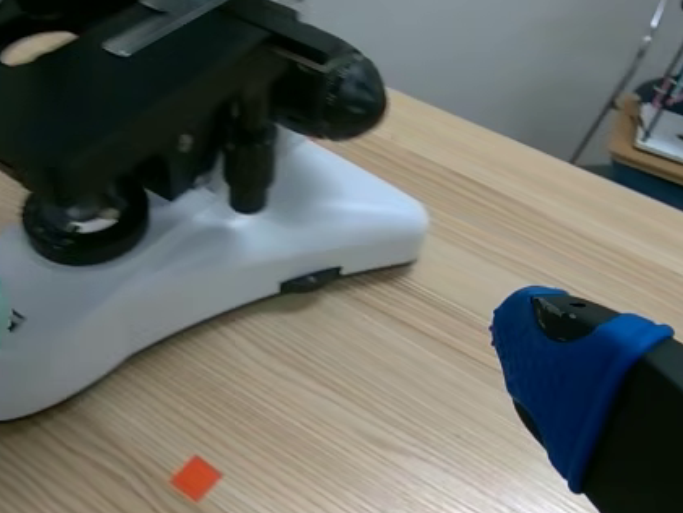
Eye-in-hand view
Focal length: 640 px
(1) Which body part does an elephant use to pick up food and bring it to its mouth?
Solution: An elephant uses its trunk to pick up food.
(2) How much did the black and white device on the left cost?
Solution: Can't tell from the photo.
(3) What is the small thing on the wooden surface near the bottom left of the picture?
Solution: It is a small orange-red square.
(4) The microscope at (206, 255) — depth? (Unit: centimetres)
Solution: ~34.2 cm.
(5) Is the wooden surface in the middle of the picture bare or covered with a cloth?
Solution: Bare, with no cloth.
